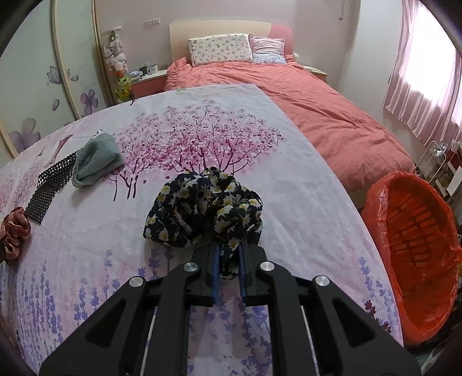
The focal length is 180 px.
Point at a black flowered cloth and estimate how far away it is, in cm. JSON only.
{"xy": [204, 213], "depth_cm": 10.6}
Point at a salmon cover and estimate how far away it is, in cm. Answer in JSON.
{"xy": [312, 110], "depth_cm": 89.5}
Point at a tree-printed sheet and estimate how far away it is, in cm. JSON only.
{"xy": [289, 185], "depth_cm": 16.9}
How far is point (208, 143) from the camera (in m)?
0.212
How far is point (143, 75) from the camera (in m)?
1.529
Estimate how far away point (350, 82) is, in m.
2.014
